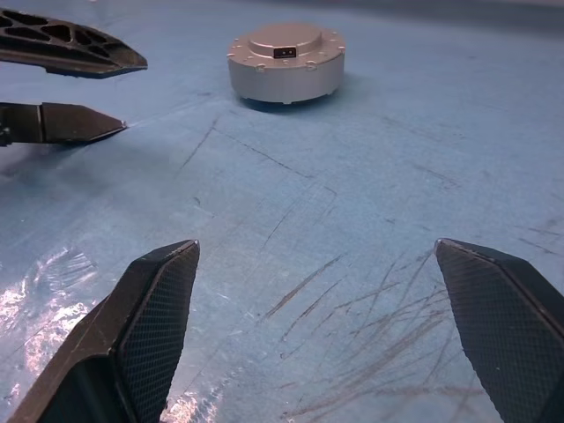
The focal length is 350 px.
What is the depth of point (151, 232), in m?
0.186
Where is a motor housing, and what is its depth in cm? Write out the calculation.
Position in the image: (286, 63)
Edges: (228, 63), (344, 63)
Span in the image = 344 − 228 = 116 px
True span ≈ 8.8 cm
Distance = focal length × true span / span in the image = 350 × 8.8 / 116 = 26.6 cm
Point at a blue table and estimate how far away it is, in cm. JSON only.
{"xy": [424, 220], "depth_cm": 18.0}
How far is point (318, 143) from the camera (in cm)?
23.8
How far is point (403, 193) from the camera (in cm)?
19.6
